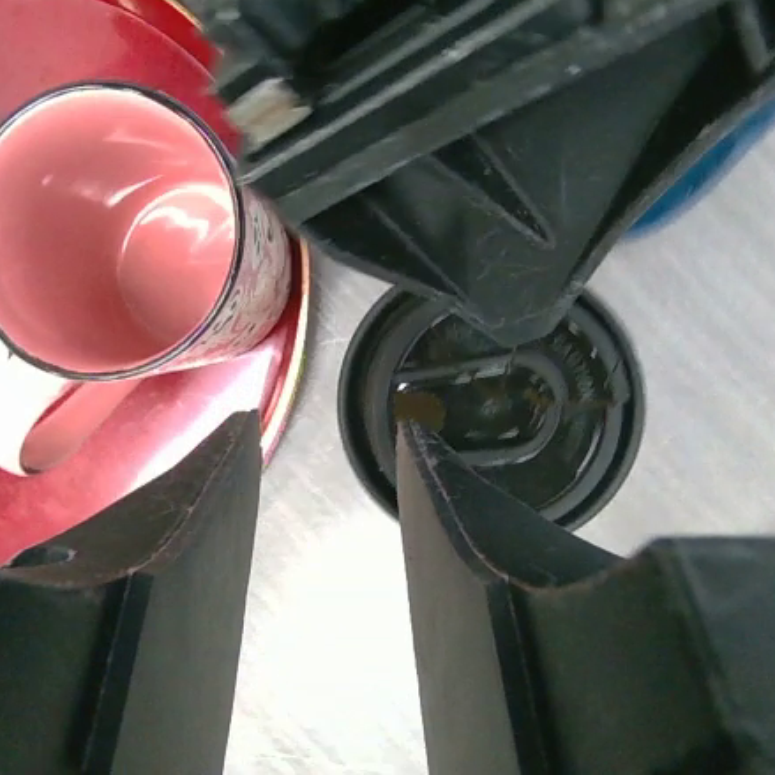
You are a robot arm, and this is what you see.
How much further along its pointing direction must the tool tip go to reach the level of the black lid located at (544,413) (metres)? 0.027m
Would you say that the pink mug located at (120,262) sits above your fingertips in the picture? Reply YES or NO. YES
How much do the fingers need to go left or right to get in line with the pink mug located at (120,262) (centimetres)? 9.7cm to the left
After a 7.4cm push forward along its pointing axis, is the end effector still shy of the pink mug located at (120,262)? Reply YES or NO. YES
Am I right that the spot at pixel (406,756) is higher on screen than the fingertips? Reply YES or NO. NO
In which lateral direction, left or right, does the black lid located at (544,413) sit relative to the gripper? right
